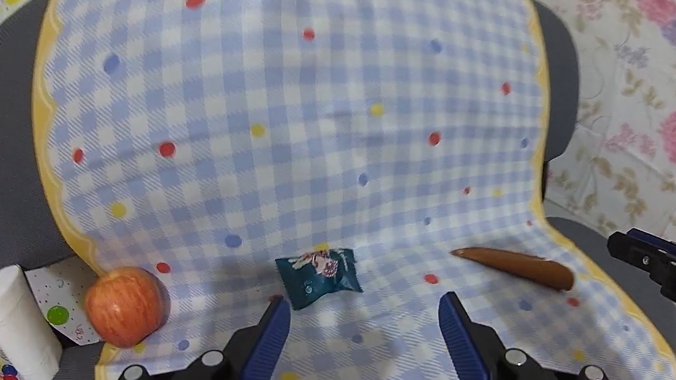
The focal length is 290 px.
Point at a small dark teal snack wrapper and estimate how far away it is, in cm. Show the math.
Pixel: (320, 276)
Opposite edges: (284, 285), (355, 265)
Size in the image = sqrt((355 - 284)^2 + (285 - 265)^2) = 74 px
Actual size ≈ 7.3 cm
Distance = focal length * actual size / size in the image = 290 * 7.3 / 74 = 28.6 cm
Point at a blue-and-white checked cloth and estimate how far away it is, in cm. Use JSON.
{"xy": [294, 102], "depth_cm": 20.4}
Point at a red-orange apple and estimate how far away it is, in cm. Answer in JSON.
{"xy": [125, 306], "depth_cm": 17.1}
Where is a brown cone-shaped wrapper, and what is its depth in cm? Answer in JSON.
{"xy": [515, 267], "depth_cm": 29.0}
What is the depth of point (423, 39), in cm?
23.1
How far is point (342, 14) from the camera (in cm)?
19.5
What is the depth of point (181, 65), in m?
0.148
